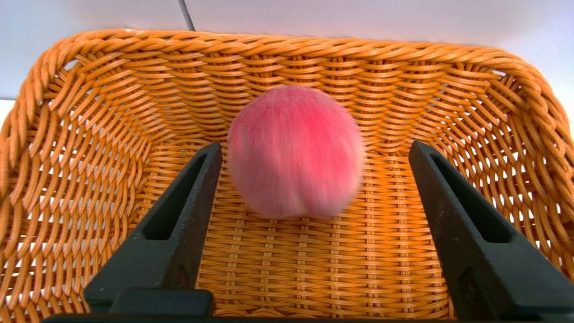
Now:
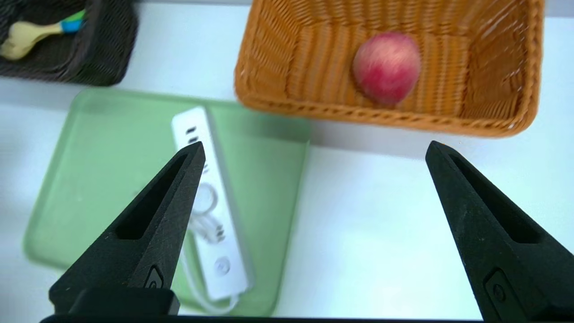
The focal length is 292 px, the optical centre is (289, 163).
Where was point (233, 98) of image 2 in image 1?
hidden
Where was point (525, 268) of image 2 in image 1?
on the gripper
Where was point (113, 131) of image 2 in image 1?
out of view
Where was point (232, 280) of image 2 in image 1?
out of view
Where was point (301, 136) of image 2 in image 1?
out of view
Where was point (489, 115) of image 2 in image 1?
out of view
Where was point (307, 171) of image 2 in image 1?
out of view
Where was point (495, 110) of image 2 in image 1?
out of view
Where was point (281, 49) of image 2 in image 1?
[105, 200]
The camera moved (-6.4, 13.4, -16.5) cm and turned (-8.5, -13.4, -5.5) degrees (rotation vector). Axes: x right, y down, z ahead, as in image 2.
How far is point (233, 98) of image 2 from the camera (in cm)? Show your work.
Same point in image 1: hidden, so can't triangulate
Estimated depth ≈ 41.1 cm
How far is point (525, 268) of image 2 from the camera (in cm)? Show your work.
Same point in image 1: it moves with the camera, so can't triangulate
Estimated depth ≈ 6.5 cm
